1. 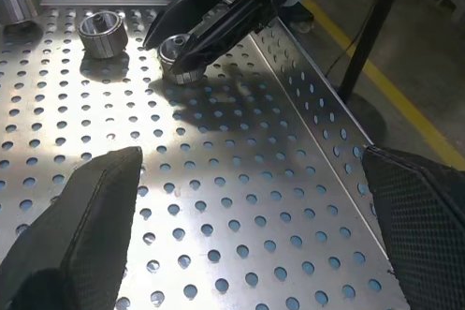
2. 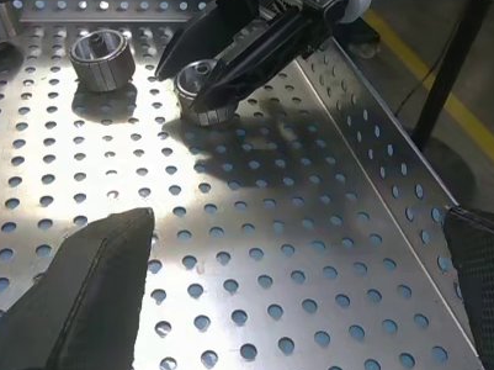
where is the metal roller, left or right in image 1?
Left
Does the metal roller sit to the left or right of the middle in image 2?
Left
